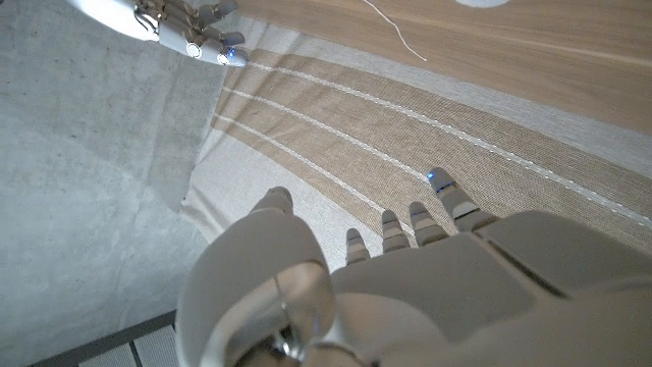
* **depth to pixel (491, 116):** 43.6 cm
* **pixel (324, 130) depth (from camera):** 63.9 cm
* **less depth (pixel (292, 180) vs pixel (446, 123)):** Pixel (446, 123)
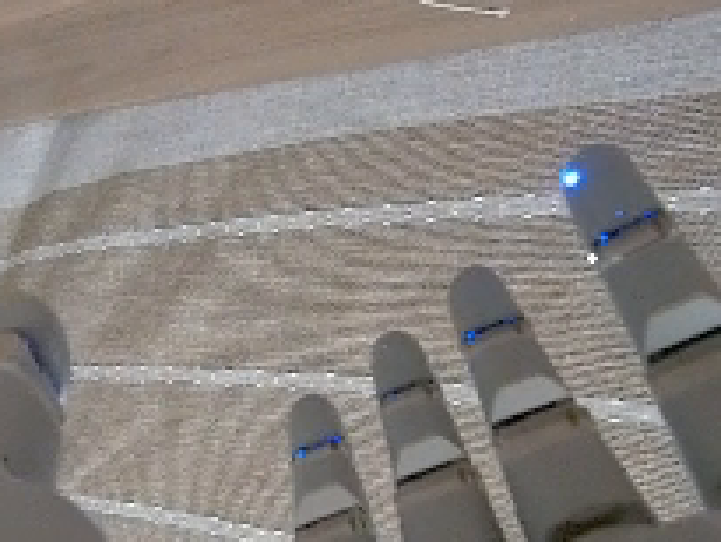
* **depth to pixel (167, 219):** 62.4 cm
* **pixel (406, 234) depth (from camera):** 52.3 cm
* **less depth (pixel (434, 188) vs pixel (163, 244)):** Pixel (434, 188)
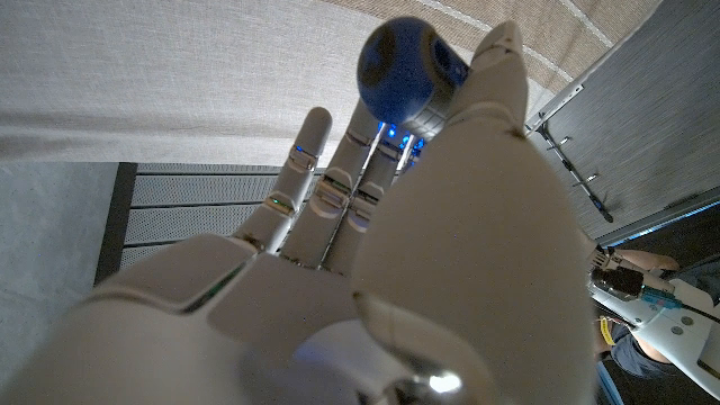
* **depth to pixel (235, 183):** 153.2 cm
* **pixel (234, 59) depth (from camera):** 49.5 cm
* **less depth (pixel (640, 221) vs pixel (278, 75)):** Pixel (278, 75)
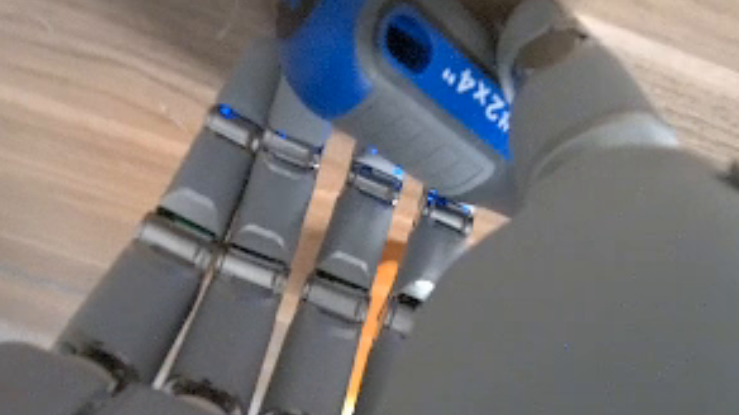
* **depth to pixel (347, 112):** 10.4 cm
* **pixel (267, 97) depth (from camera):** 12.2 cm
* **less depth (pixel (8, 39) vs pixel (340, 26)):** Pixel (340, 26)
